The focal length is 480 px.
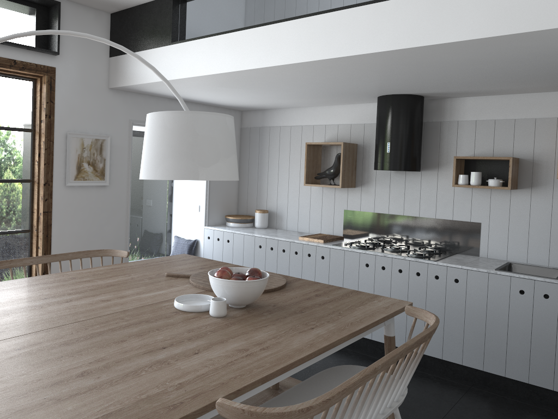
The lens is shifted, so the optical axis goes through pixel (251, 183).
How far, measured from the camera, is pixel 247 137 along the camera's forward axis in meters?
5.93

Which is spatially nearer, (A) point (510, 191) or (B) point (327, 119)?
(A) point (510, 191)

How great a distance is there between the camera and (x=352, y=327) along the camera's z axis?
7.18 ft

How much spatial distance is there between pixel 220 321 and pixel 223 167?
28.2 inches

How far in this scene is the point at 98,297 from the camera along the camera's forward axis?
99.3 inches

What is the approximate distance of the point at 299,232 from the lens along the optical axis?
17.8ft

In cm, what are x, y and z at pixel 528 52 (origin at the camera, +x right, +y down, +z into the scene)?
(153, -73, 266)

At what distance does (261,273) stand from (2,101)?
2780 millimetres

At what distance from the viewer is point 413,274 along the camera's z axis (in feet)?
13.1

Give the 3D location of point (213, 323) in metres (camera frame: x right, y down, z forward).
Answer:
(-0.17, 0.63, 2.18)

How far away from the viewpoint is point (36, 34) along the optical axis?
2064 mm

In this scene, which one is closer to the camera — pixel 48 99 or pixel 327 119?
pixel 48 99

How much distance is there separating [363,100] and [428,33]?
6.89ft

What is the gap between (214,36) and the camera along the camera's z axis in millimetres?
3636

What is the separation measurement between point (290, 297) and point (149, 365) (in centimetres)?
113

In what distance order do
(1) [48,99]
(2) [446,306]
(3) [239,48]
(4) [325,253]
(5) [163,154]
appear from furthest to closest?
(4) [325,253] → (1) [48,99] → (2) [446,306] → (3) [239,48] → (5) [163,154]

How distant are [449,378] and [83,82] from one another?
3.96 m

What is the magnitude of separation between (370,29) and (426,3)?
13.3 inches

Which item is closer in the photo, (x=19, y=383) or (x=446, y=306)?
(x=19, y=383)

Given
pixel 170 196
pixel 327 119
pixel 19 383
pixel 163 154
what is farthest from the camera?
pixel 170 196

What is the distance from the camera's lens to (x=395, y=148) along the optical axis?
4.27 meters

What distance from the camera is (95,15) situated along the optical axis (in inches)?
173

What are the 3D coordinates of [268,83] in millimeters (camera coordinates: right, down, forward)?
(143, -823, 3972)
